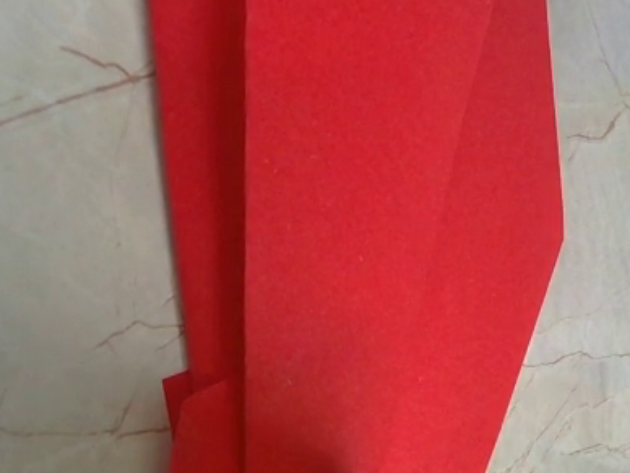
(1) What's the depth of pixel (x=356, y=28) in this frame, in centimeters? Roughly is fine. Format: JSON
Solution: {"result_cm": 9}
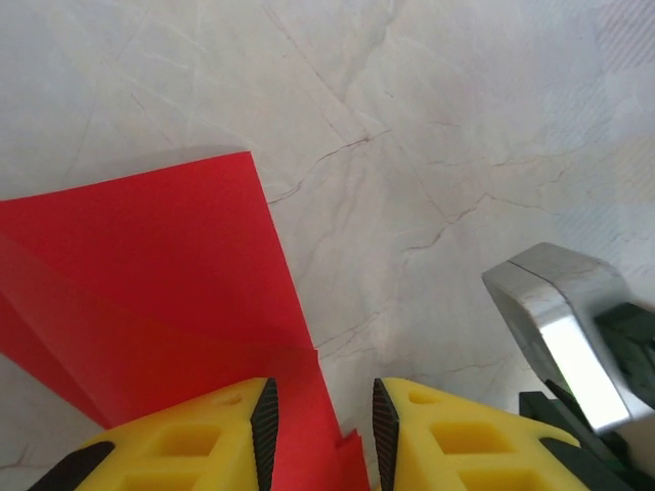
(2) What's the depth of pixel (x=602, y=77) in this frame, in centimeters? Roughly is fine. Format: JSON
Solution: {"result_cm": 31}
